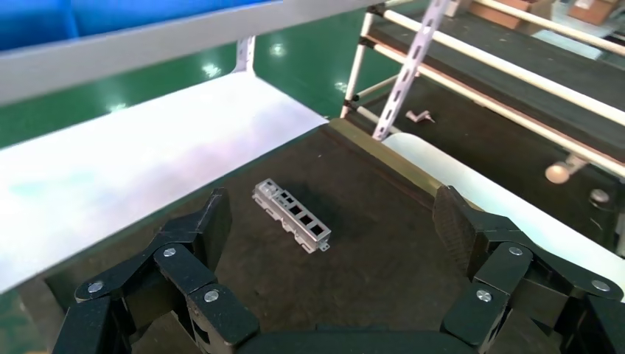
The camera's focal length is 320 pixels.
Looking at this photo, is pixel (503, 49) farther from the camera than pixel (485, 21)? Answer yes or no.
No

Not the pixel distance, the real one: how far is pixel (503, 49) from pixel (485, 21)? A rough figure will do.
About 13in

Now find how far pixel (451, 122) is from pixel (379, 258). A rough figure will do.
About 50in

Estimate how far from the lens pixel (451, 122) is. A rough figure will do.
About 59in

Depth to pixel (379, 258), please. A rough figure will do.
About 17in

